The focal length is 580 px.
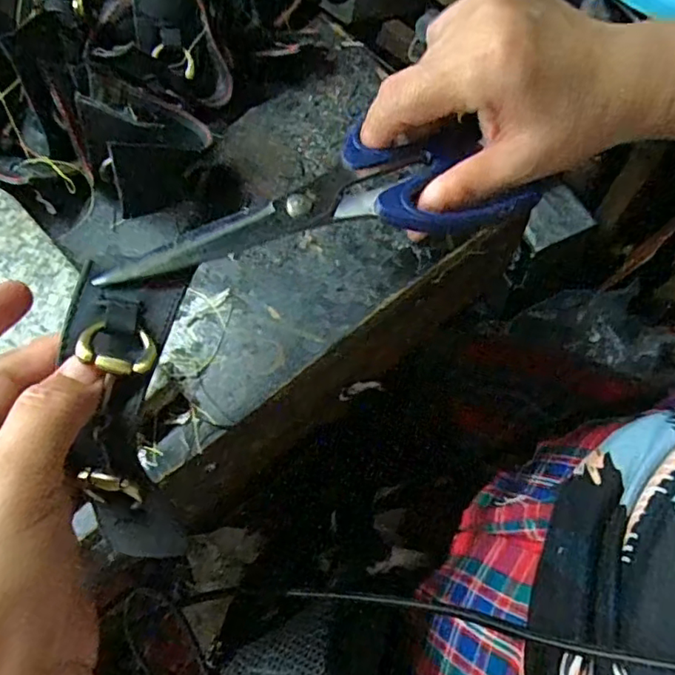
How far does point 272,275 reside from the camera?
0.993 ft

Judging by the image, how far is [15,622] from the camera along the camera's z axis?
5.70 inches

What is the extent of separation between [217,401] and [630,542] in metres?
0.203

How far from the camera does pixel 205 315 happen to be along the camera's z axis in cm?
29.6

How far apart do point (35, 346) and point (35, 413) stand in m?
0.039

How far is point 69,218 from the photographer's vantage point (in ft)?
1.080

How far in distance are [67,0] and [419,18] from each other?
0.970m

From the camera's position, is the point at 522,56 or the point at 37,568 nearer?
the point at 37,568

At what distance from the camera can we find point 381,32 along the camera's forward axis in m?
1.166

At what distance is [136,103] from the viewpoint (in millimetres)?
309

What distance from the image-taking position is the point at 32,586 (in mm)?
150

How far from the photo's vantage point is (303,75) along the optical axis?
1.204ft

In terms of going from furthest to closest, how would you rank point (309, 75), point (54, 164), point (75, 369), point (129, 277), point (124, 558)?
point (124, 558)
point (309, 75)
point (54, 164)
point (129, 277)
point (75, 369)

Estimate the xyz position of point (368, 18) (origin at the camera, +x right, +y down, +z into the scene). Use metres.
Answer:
(0.062, -0.640, 1.155)

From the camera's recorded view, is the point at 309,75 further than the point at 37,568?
Yes

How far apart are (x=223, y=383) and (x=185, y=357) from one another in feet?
0.080

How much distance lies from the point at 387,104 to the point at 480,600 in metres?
0.258

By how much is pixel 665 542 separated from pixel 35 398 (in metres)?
0.247

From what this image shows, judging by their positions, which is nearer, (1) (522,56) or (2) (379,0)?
(1) (522,56)

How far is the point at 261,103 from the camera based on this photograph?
35.5cm

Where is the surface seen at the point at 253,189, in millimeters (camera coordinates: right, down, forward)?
(-48, -85, 331)

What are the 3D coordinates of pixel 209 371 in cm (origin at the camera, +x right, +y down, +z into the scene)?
(-6.3, 1.7, 28.4)

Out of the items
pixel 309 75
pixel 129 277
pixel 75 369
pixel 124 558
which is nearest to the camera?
pixel 75 369
